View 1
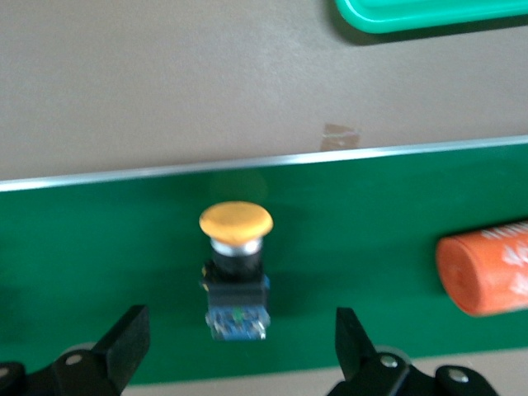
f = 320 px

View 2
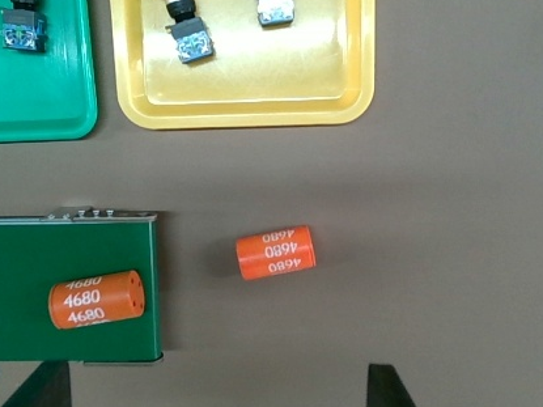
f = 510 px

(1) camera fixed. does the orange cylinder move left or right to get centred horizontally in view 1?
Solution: Left.
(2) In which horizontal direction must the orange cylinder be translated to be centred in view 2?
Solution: Right.
